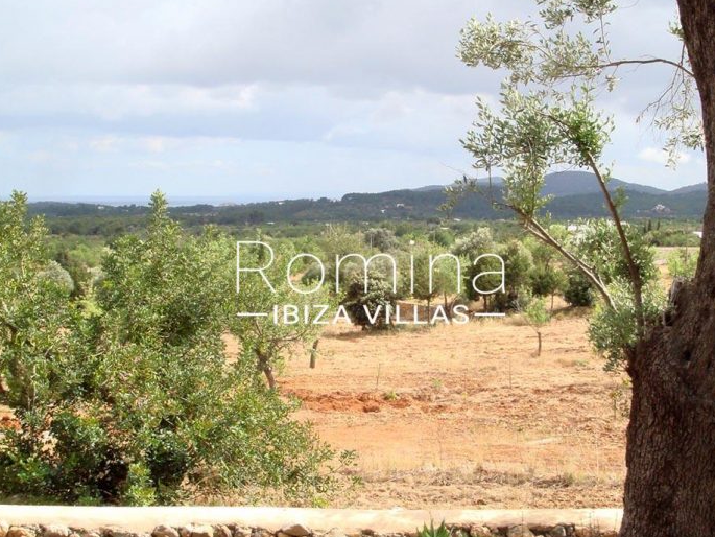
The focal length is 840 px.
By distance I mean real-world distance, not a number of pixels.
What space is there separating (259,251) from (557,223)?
44.0 feet

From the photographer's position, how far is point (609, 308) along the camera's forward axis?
5093 mm

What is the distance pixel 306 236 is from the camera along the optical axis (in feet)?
152

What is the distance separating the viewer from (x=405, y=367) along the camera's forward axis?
24249 mm

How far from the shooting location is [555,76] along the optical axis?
20.1 ft

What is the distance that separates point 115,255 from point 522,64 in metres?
4.91

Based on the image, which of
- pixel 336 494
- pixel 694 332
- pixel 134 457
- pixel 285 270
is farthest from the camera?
pixel 285 270

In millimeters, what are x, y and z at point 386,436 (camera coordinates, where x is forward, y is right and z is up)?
(16035, 557, -3192)

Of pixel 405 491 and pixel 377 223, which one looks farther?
pixel 377 223

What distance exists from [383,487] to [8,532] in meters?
5.03

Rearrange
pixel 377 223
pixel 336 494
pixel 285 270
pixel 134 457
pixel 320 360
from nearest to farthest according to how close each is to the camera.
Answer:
pixel 134 457, pixel 336 494, pixel 285 270, pixel 320 360, pixel 377 223

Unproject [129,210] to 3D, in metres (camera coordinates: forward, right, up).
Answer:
(63.12, -16.89, 4.29)

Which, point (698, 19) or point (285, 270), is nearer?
point (698, 19)

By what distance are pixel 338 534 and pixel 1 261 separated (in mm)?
4449

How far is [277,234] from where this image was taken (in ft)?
171

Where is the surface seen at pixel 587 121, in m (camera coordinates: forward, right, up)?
(5.37, 1.46, 0.93)

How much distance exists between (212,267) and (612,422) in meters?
9.86

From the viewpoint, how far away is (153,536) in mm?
6060

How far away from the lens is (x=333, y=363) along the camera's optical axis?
25.5m

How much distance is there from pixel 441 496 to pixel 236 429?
8.47ft

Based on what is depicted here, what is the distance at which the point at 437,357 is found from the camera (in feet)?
84.2

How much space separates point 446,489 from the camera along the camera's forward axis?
9.78 m

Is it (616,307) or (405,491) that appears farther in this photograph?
(405,491)
